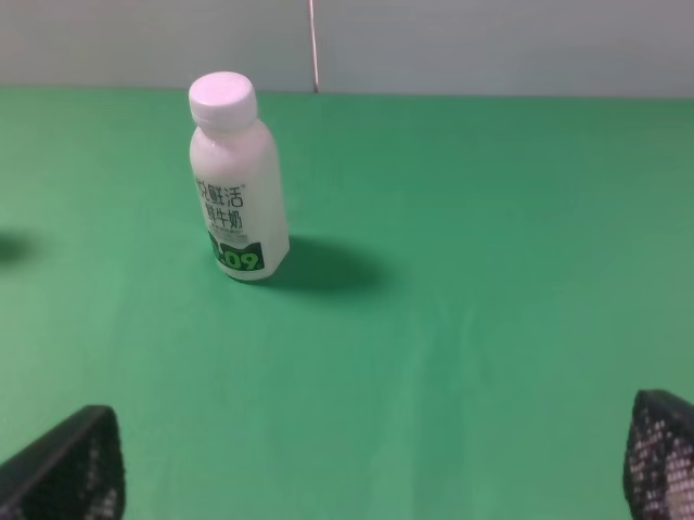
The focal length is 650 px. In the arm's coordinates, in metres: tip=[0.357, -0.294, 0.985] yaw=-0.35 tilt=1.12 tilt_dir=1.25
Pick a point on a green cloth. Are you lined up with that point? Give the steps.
Green cloth: pixel (457, 333)
Where the gripper would land if lowered vertically: below the image
Error right in the image ≈ 0.057 m
Error up in the image ≈ 0.214 m
Image right, in the arm's axes = (cos(yaw), sin(yaw)) = (cos(-0.35), sin(-0.35)) = (0.939, -0.343)
Image up, in the arm's axes = (-sin(yaw), cos(yaw)) = (0.343, 0.939)
Move = error right × image right + error up × image up = 0.057 × (0.939, -0.343) + 0.214 × (0.343, 0.939) = (0.127, 0.181) m
Goal = tip + move = (0.357, -0.294) + (0.127, 0.181) = (0.484, -0.113) m
Distance to move = √(0.127² + 0.181²) = 0.221 m
Lined up (within 0.02 m)? 0.221 ≥ 0.02, so no
